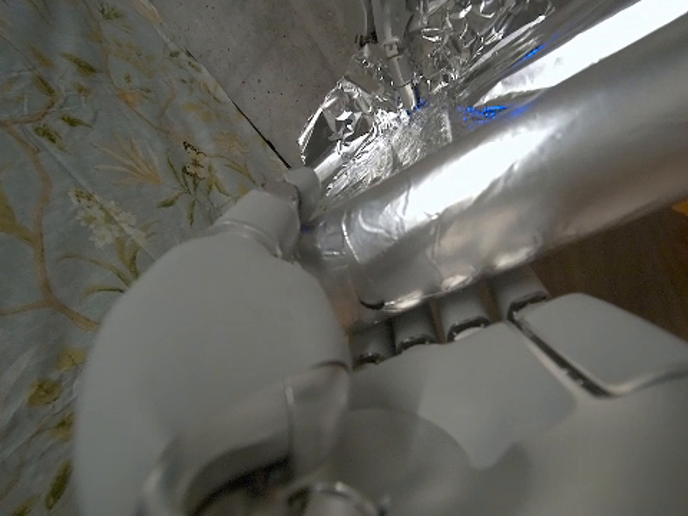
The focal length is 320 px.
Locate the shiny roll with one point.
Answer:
(526,158)

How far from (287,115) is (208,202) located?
41.1 centimetres

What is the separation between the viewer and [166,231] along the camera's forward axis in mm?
573

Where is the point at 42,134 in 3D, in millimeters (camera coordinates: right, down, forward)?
(-418, -159, 498)

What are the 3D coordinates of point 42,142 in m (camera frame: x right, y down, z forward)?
(-0.414, -0.146, 0.492)

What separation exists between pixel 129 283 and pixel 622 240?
59.0 cm

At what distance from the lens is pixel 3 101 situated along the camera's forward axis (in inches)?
18.95

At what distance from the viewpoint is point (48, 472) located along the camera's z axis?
1.205ft

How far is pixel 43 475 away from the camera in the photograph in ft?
1.196

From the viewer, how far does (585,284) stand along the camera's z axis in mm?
223

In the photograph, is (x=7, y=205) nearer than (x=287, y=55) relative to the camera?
Yes

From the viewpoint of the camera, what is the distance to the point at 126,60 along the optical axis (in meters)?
0.685

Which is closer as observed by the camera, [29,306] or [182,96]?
[29,306]

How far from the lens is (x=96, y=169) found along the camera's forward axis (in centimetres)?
53.2

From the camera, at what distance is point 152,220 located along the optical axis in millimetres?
563

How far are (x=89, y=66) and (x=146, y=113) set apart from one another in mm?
97

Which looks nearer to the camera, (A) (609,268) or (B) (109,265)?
(A) (609,268)

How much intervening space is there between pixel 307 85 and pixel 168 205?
0.495m
